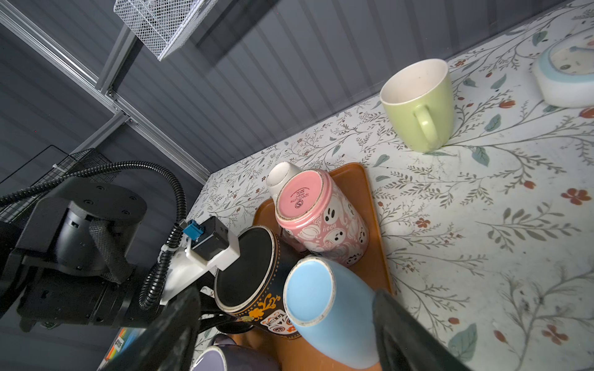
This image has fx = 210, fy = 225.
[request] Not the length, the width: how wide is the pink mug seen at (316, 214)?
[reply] 3.0 inches
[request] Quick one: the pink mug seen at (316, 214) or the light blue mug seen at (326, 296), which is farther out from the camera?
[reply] the pink mug
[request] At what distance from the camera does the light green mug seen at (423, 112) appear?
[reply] 9.9 inches
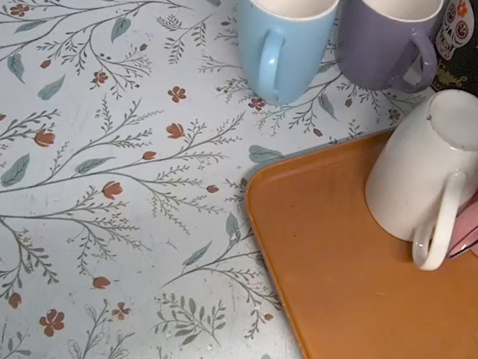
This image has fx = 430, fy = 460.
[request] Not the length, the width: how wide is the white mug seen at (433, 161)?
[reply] 3.0 inches
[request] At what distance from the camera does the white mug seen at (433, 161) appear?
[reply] 11.8 inches
